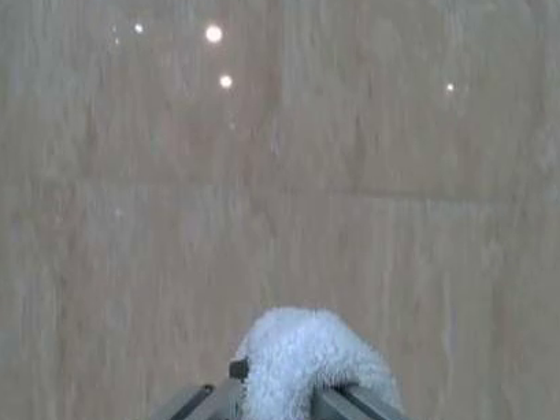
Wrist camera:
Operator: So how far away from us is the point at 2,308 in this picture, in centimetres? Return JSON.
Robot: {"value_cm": 34.3}
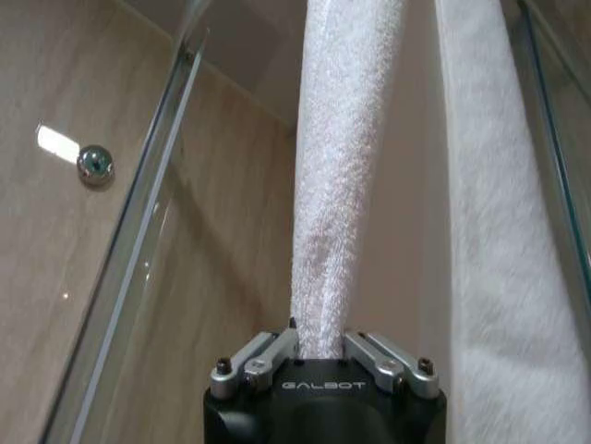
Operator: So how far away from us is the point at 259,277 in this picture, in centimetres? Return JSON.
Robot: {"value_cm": 103.8}
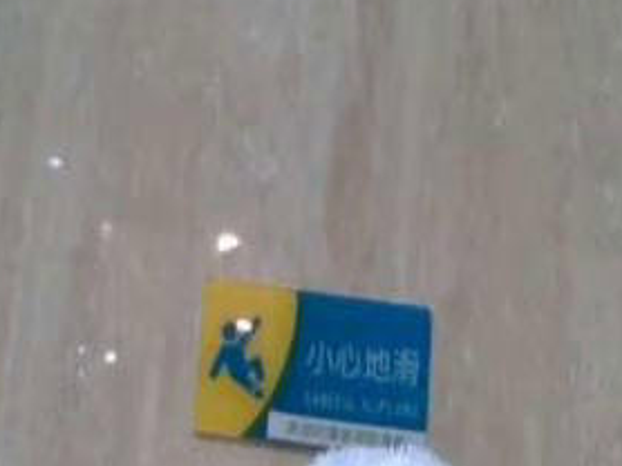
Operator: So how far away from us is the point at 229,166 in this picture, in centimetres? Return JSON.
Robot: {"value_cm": 38.0}
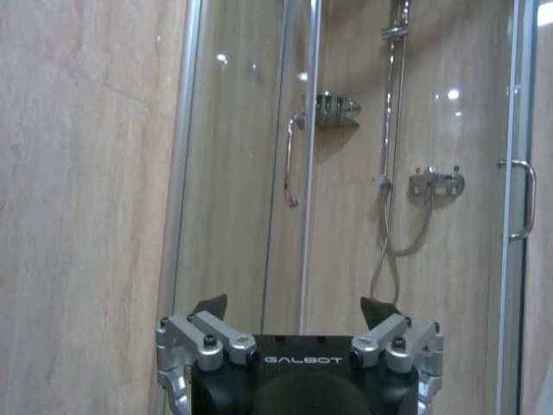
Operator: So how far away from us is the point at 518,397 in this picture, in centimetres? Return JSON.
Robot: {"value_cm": 67.3}
